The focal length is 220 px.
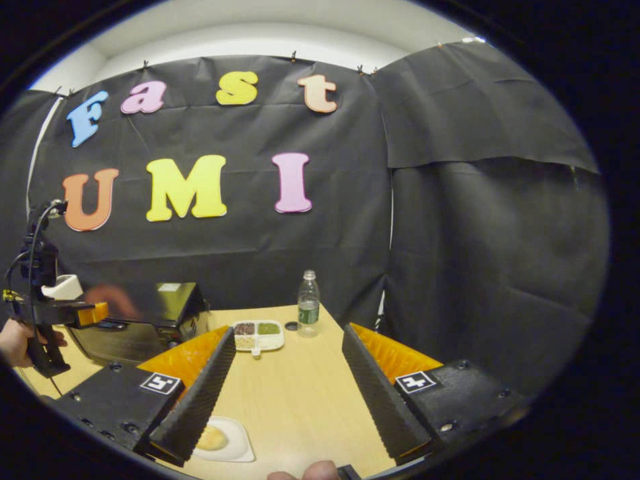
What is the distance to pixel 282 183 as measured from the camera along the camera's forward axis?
0.892 m

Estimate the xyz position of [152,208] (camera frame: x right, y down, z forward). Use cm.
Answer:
(-68.5, -15.9, 68.5)

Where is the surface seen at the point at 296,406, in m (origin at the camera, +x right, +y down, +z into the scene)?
(-0.028, 0.380, 0.307)

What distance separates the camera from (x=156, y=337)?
27.3cm

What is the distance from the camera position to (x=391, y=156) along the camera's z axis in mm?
962

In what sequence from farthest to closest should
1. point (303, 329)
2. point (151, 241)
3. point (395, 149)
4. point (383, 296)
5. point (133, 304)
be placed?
1. point (383, 296)
2. point (395, 149)
3. point (151, 241)
4. point (303, 329)
5. point (133, 304)

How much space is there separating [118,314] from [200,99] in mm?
1028

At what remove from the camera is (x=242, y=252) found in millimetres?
842

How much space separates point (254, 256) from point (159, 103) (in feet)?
3.162

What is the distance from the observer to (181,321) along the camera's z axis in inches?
12.27

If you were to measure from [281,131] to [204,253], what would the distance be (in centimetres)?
69.9

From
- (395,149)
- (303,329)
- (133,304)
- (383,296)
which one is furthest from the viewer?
(383,296)

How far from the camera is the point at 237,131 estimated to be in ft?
2.606

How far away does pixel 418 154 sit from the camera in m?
0.808

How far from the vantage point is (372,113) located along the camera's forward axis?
94.4 centimetres

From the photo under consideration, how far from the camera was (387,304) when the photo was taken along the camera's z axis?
102.3 centimetres

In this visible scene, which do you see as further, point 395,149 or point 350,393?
point 395,149

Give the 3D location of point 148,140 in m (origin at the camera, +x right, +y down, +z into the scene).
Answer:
(-0.719, -0.515, 0.620)

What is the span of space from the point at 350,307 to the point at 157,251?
0.950 meters

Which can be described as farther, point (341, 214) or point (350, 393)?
point (341, 214)

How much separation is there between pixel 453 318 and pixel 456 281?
0.163m

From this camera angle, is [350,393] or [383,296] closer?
[350,393]

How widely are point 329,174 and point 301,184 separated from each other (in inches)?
5.56
